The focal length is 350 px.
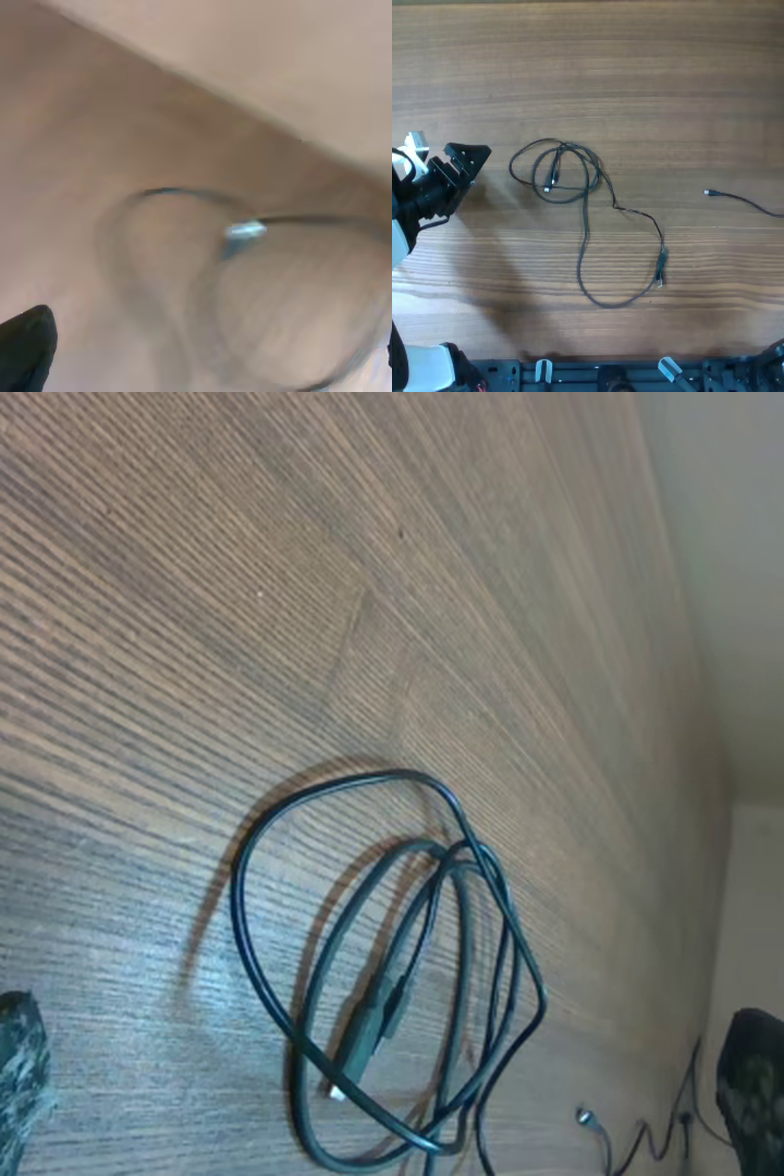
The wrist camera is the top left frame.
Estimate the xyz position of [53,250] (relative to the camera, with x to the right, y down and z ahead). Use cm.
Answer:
(-12.1, 4.7, 31.5)

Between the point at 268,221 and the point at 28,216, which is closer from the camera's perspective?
the point at 268,221

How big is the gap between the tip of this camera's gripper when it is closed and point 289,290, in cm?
19.2

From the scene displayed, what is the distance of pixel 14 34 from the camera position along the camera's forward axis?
44.6cm

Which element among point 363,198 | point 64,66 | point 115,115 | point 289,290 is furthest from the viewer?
point 64,66

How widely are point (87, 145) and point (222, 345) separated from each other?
0.227 meters

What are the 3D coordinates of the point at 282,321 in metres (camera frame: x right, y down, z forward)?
(0.066, 0.095, 0.262)

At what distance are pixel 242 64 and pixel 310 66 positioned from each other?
0.233ft

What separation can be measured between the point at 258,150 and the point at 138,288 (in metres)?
0.161

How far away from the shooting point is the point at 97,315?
0.285m

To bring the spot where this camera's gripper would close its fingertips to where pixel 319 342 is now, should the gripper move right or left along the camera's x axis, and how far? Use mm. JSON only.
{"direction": "right", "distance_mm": 82}

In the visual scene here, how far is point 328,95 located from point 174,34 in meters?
0.163

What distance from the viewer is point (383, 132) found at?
0.843ft

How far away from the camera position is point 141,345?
27.1cm

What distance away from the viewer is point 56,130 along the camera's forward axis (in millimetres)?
373

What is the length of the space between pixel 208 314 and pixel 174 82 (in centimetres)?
24.0

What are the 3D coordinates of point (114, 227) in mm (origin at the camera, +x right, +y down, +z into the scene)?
(-70, 27, 316)

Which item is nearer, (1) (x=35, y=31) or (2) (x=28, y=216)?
(2) (x=28, y=216)

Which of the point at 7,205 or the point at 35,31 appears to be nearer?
the point at 7,205

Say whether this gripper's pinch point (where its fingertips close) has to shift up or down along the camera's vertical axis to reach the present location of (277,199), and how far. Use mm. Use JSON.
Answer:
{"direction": "up", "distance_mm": 31}

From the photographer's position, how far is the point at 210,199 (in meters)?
0.314

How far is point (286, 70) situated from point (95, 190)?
0.200 m

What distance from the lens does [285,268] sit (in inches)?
10.96

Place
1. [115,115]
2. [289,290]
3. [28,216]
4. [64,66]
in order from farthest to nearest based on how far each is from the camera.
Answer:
[64,66] > [115,115] > [28,216] > [289,290]

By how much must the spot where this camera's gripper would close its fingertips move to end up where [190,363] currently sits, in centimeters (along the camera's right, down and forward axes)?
(-1.3, 8.8, 16.5)

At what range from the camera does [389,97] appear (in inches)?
9.30

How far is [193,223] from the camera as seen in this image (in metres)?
0.307
